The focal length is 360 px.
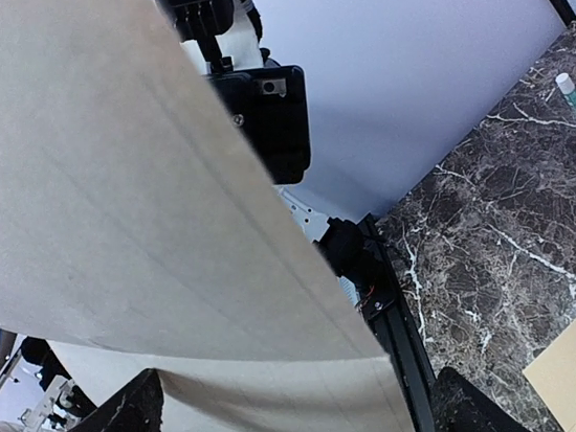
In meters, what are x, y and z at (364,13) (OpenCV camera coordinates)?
(0.153, -0.408, 0.631)

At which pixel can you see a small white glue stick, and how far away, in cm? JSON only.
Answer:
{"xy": [573, 98], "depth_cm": 39.9}

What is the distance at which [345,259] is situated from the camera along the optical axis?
582mm

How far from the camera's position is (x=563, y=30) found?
0.57 m

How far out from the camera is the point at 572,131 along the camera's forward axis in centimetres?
43.6

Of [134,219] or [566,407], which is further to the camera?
[566,407]

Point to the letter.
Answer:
(181, 229)

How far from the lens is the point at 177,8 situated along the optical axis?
15.7cm

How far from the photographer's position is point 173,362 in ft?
0.29

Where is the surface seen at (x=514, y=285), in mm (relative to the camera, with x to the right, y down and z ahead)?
(290, 90, 392)

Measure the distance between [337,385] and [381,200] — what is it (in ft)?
2.43

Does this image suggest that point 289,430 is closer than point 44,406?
Yes

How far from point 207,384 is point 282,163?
0.15 m

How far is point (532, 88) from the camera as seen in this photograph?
58.0 centimetres

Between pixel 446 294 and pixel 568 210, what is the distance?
21.5 cm

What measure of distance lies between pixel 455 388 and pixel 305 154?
16.0cm

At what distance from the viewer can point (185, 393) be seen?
9.8cm

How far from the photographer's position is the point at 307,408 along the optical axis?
9.3cm

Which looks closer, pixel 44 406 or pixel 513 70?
pixel 44 406
